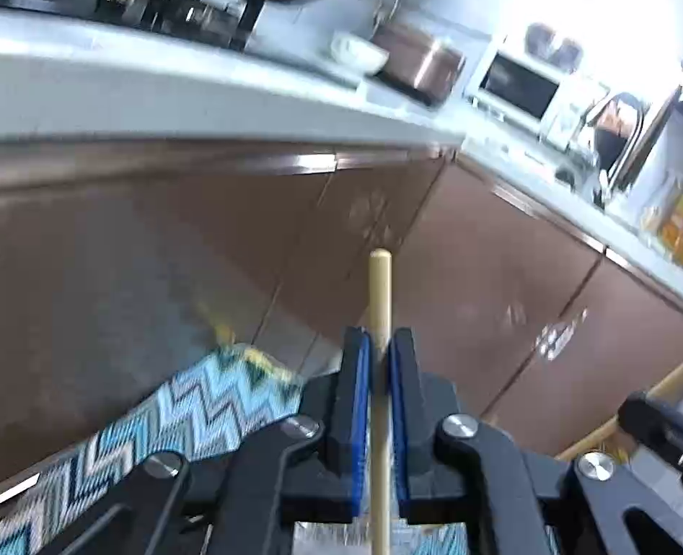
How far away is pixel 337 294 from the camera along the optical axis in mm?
898

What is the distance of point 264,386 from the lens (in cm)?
53.3

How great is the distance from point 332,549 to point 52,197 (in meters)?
0.313

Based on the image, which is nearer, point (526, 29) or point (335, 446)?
point (335, 446)

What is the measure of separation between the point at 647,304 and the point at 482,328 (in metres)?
0.433

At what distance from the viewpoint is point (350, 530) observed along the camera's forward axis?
11.63 inches

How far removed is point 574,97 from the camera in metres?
1.261

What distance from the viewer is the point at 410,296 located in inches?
46.39

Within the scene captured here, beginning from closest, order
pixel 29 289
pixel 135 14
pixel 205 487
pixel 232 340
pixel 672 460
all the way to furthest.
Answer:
pixel 205 487 → pixel 672 460 → pixel 29 289 → pixel 135 14 → pixel 232 340

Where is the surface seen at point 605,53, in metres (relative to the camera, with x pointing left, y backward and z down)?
(-0.934, -1.219, -0.779)

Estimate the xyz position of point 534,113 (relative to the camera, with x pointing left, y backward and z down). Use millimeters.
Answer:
(-666, -1356, -559)

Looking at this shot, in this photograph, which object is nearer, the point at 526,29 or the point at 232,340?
the point at 232,340

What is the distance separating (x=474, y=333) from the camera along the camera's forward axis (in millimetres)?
1121

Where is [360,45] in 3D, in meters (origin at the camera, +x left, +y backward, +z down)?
(-0.046, -1.124, -0.647)

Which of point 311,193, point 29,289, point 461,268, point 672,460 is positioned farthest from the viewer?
point 461,268

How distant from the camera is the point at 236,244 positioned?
436 millimetres

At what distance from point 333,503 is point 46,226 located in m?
0.235

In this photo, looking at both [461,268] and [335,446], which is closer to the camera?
[335,446]

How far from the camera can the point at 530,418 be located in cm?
110.4

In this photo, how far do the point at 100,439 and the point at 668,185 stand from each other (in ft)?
5.428

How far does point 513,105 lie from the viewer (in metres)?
1.387

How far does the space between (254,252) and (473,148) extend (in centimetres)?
72.4

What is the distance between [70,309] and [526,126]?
1.490m
